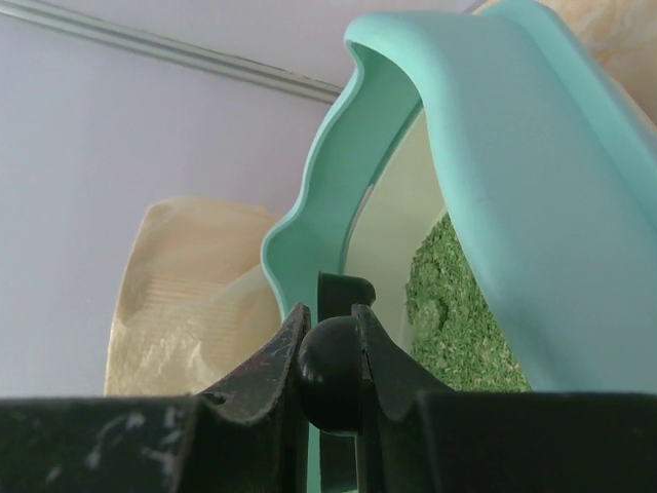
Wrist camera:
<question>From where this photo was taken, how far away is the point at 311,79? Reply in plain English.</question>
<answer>It's 82.9cm away.</answer>
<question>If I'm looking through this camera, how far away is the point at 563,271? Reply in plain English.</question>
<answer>Depth: 13.6cm.</answer>
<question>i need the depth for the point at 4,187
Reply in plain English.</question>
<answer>Somewhere near 73.4cm.</answer>
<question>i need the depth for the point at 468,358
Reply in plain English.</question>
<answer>Its depth is about 37.9cm.</answer>
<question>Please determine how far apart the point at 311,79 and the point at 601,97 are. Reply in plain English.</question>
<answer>Close to 71.1cm.</answer>
